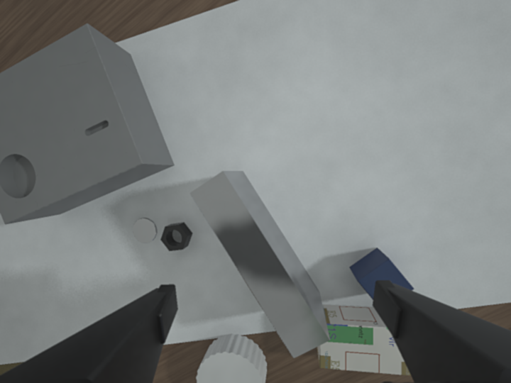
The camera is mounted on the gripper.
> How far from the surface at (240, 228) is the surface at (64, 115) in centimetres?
13.5
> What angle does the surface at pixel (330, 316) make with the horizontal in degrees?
90
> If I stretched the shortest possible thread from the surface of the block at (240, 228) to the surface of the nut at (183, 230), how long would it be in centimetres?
3.7
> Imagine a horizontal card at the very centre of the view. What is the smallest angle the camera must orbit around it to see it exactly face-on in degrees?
10
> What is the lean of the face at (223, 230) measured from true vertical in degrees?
90
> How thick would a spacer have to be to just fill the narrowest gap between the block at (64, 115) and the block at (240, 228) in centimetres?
3.9
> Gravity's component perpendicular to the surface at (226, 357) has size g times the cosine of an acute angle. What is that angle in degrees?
0
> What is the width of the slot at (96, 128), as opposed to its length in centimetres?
0.4
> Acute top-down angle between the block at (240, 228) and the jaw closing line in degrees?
58
